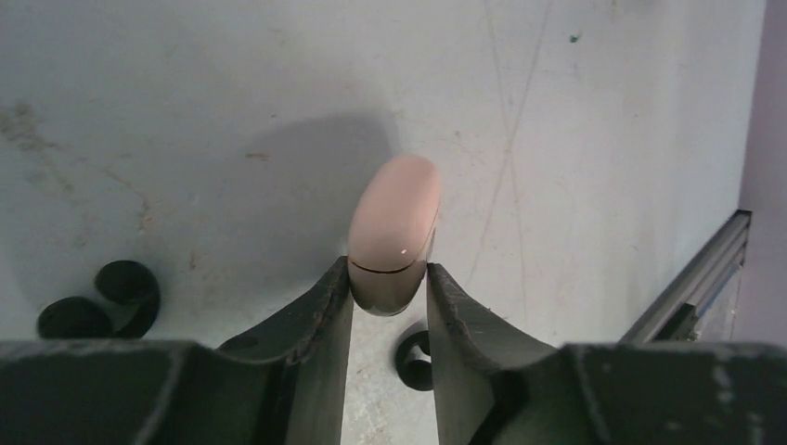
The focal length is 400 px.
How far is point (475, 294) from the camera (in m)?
0.21
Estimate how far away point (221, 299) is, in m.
0.13
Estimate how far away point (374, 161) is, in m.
0.15
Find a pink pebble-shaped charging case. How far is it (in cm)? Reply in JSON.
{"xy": [394, 218], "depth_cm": 11.7}
